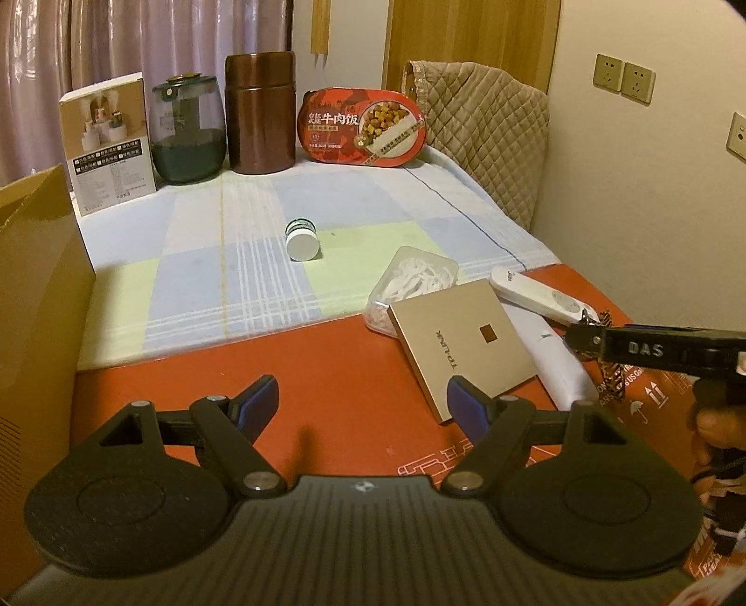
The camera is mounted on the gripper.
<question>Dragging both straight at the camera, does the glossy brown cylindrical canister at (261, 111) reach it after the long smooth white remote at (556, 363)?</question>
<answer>Yes.</answer>
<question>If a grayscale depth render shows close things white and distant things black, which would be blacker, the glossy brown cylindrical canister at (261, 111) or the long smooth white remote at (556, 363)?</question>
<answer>The glossy brown cylindrical canister.</answer>
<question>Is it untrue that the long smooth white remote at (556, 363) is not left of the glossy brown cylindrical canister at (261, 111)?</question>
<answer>No.</answer>
